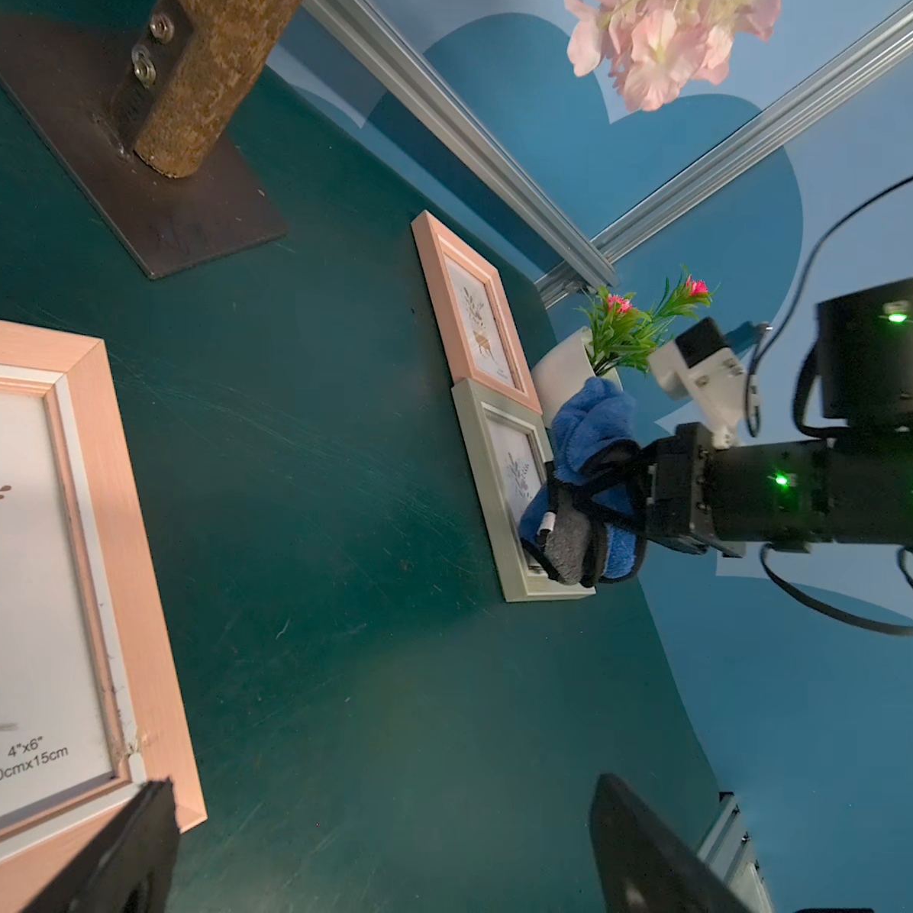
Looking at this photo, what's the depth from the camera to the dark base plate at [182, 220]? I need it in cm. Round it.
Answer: Close to 29 centimeters.
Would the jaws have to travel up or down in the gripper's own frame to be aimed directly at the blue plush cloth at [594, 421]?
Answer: Go down.
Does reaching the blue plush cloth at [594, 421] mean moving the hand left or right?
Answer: Hmm, right.
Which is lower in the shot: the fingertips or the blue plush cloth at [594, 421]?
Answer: In the shot, the fingertips appear lower than the blue plush cloth at [594, 421].
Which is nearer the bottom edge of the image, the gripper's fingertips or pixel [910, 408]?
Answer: The gripper's fingertips are nearer the bottom of the image than pixel [910, 408].
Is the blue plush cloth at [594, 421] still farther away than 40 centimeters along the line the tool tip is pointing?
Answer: no
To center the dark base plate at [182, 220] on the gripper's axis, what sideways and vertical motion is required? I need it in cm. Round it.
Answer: Move the gripper 12 centimeters left and 8 centimeters up.
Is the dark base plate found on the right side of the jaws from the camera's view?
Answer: no
